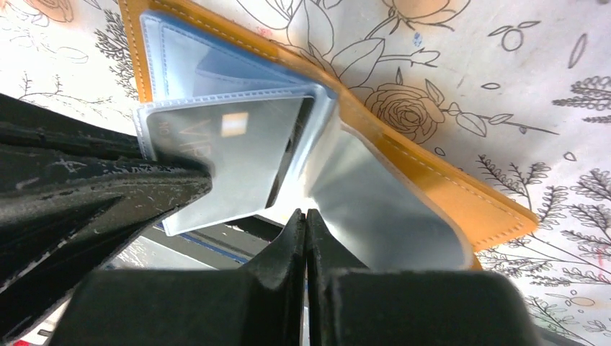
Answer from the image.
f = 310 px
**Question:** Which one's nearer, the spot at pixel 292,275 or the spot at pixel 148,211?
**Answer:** the spot at pixel 292,275

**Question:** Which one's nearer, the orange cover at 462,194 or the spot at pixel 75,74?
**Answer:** the orange cover at 462,194

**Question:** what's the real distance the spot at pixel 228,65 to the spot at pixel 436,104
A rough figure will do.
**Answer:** 69 mm

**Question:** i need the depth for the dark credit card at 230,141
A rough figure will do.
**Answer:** 107 mm

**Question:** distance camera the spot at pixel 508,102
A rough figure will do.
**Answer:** 90 mm

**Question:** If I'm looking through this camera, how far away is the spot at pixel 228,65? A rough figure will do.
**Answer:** 104 mm

